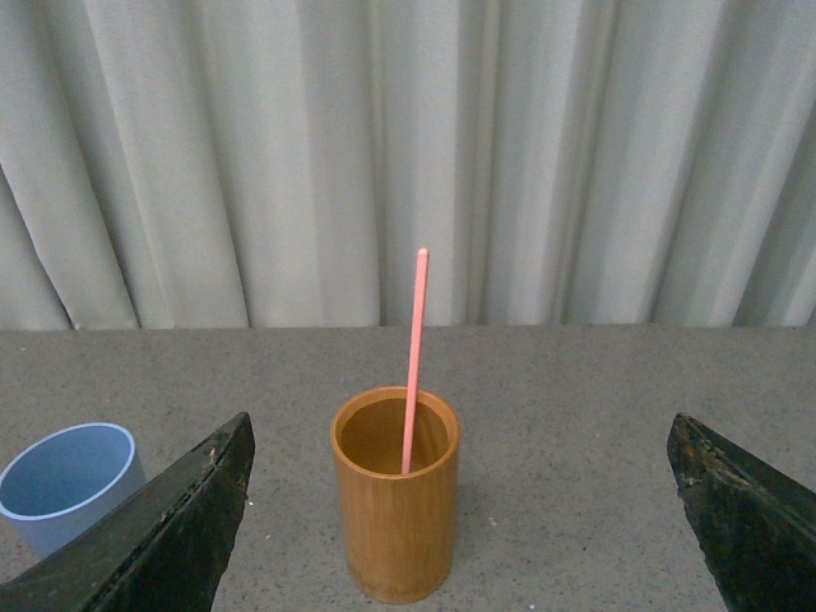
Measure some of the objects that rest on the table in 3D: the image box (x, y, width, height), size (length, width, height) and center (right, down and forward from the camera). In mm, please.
- brown cup: [332, 386, 128, 217], [79, 77, 128], [-7, 133, 346] mm

